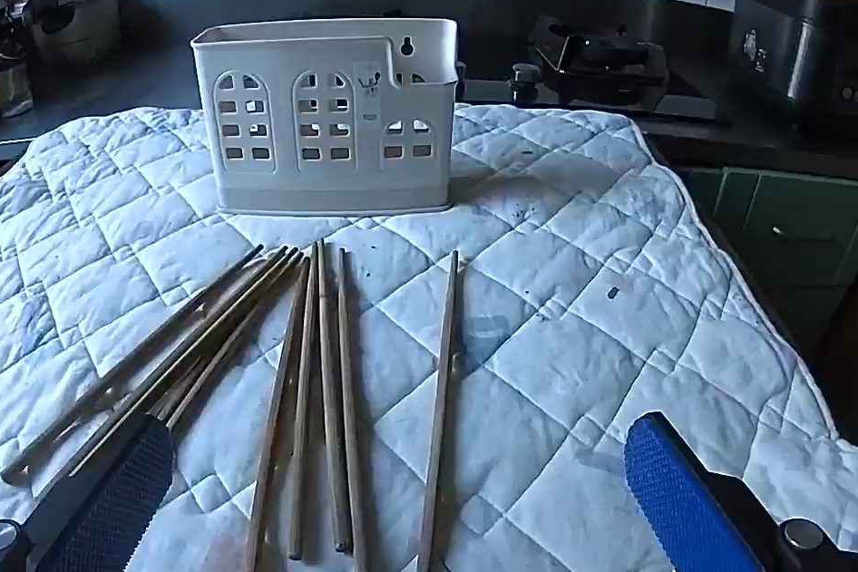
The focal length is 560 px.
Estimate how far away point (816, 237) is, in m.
0.73
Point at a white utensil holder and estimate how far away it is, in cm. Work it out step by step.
Position in the image: (332, 113)
Edges: (205, 116), (452, 116)
Size in pixels = 452 − 205 = 247 px
Actual size ≈ 18.7 cm
Distance from the camera = focal length × actual size ÷ size in pixels = 560 × 18.7 ÷ 247 = 42.4 cm
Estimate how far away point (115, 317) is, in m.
0.34
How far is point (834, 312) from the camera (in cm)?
83.6
